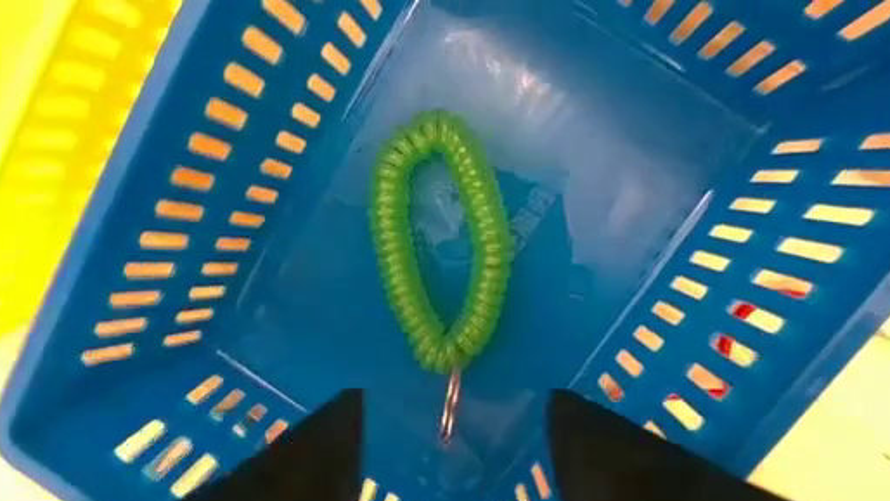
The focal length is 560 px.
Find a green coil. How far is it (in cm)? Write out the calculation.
Position in the image: (435, 136)
Edge pixels: (414, 120), (470, 359)
Span in the image = sqrt((470 - 414)^2 + (359 - 120)^2) = 245 px
Actual span: about 6.0 cm
Distance from the camera = focal length * actual span / span in the image = 560 * 6.0 / 245 = 13.7 cm
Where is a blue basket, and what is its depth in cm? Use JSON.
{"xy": [717, 137], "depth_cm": 12.8}
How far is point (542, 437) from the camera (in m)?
0.142
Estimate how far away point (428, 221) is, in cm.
14.1
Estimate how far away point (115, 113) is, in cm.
11.9
